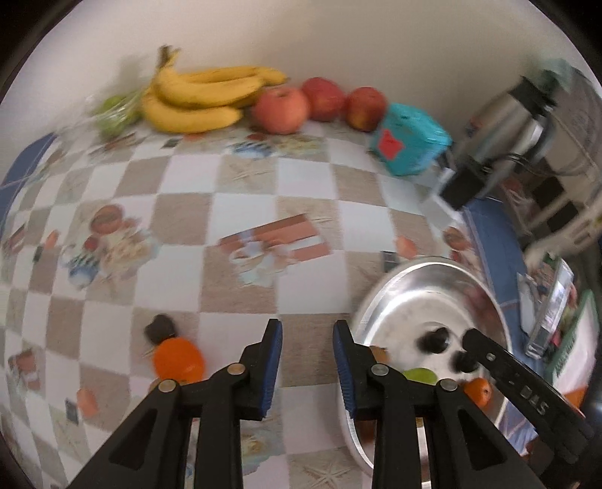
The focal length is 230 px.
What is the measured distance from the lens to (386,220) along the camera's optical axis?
0.830ft

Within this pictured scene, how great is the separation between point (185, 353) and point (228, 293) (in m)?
0.067

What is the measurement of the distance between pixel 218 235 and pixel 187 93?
20.6cm

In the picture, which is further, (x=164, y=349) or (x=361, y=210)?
(x=361, y=210)

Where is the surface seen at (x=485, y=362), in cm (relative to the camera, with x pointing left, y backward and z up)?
(-13.4, -12.1, -7.2)

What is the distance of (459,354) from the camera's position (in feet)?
0.678

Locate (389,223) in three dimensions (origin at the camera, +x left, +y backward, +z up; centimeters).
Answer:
(-9.8, -25.2, 4.8)

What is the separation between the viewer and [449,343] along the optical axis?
0.188 meters

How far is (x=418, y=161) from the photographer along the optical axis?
26.4cm

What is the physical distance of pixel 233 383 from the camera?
0.067 metres

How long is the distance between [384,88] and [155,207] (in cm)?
43.0

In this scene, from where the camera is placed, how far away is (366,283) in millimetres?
217

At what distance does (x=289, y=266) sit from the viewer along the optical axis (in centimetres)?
20.7

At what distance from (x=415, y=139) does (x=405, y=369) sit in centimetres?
26.2

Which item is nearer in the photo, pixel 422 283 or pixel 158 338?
pixel 158 338

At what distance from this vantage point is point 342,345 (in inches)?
3.67

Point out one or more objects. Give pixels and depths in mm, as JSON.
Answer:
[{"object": "teal lidded box", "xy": [409, 138], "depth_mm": 236}, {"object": "small dark fruit", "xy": [161, 327], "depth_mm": 146}]

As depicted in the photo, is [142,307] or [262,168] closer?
[142,307]
